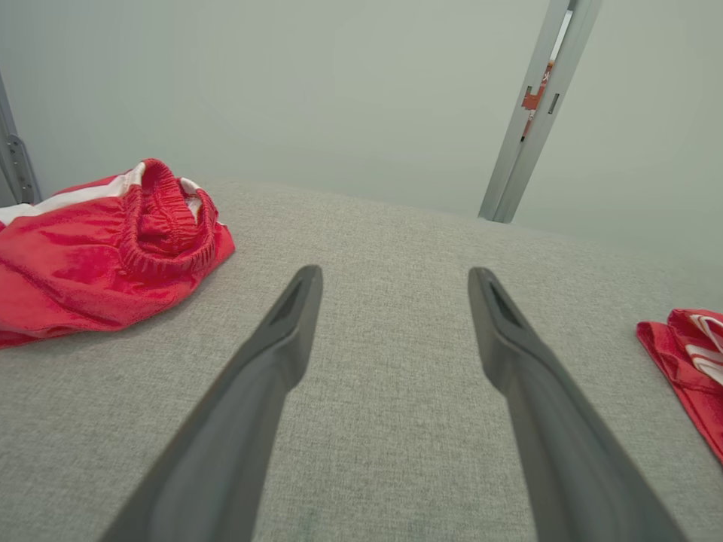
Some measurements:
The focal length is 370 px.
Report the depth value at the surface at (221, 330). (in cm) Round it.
24 centimeters
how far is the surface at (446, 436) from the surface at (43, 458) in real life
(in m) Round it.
0.19 meters
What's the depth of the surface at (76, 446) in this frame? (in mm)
175 millimeters
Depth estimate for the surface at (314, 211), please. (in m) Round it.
0.39 meters
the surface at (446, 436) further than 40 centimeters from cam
no
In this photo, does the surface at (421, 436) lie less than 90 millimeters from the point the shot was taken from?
no
